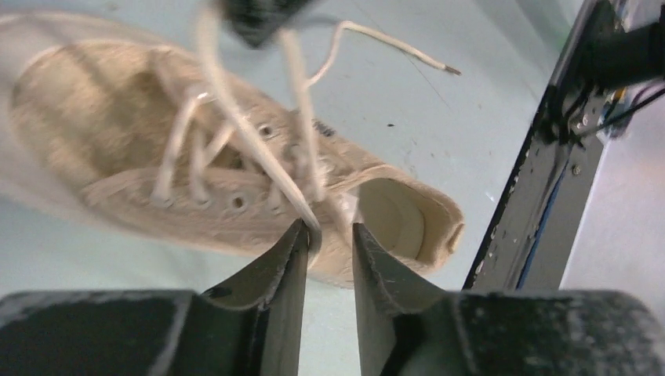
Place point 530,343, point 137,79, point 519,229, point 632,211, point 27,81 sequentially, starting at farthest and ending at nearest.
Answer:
point 632,211 → point 519,229 → point 137,79 → point 27,81 → point 530,343

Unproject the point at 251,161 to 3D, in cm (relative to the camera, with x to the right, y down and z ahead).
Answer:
(-3.9, -1.3, 15.6)

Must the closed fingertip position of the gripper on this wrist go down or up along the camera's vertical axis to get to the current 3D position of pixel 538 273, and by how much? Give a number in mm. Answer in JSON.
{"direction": "down", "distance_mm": 70}

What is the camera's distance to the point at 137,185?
13.7 cm

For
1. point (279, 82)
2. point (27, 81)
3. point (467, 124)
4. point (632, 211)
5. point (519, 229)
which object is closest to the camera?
point (27, 81)

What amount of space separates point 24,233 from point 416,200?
202 millimetres

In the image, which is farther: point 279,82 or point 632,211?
point 632,211

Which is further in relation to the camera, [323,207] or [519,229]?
[519,229]

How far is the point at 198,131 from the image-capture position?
0.147 meters

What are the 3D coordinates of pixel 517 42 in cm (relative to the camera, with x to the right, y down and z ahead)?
(19.1, -15.3, 35.0)

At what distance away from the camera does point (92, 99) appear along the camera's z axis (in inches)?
5.54

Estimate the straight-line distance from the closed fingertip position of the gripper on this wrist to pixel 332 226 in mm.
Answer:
8

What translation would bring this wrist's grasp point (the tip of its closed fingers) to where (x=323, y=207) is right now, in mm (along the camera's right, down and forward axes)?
(-3, -9, 10)

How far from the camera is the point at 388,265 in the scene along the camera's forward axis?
95 millimetres

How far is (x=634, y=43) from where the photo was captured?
352mm

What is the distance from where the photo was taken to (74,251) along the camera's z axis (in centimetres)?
16.8

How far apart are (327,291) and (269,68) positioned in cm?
15.6

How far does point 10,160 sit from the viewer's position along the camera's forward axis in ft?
0.399

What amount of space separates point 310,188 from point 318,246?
2.7cm

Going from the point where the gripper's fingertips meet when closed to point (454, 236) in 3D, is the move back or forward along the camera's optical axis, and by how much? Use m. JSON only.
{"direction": "forward", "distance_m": 0.027}

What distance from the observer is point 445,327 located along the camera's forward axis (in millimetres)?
45

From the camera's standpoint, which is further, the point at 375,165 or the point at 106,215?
the point at 375,165

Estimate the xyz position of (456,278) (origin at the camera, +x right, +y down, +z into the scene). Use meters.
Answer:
(0.106, 0.079, 0.294)

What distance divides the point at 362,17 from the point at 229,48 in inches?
4.31

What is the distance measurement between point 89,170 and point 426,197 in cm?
16.0

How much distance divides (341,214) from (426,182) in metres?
0.144

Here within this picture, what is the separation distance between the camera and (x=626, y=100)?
0.448 metres
